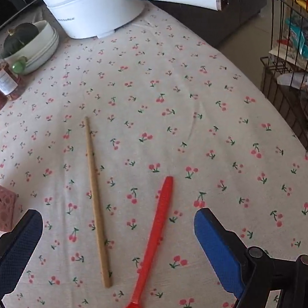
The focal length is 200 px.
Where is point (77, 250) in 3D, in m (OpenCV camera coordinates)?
(-0.085, 0.113, 0.205)

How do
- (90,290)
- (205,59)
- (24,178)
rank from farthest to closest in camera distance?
(205,59), (24,178), (90,290)

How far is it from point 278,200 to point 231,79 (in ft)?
0.58

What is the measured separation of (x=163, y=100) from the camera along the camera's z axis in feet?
0.92

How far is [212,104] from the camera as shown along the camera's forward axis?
0.26m

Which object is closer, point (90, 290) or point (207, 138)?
point (90, 290)

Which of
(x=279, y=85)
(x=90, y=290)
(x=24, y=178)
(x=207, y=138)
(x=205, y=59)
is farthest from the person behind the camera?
(x=279, y=85)

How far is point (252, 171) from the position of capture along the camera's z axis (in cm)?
20.6

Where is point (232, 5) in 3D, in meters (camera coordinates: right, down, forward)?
(0.346, -0.584, 0.613)

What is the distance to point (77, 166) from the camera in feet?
0.85

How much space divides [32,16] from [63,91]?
1.395 ft

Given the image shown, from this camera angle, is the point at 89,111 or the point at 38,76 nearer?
the point at 89,111

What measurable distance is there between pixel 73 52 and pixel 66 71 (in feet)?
0.22

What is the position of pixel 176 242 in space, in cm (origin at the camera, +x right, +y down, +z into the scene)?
(2.5, 8.8, 19.0)

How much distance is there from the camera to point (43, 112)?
32.8cm

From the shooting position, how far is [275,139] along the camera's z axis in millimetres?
216

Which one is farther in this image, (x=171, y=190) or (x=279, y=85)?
(x=279, y=85)

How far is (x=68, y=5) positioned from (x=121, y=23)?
0.13m

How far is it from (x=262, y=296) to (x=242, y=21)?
1.03 meters

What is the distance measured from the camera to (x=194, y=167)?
22.5 cm

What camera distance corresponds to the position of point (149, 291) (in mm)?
169

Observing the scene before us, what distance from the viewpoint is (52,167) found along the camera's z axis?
0.876 ft

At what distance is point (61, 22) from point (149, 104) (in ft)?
1.03
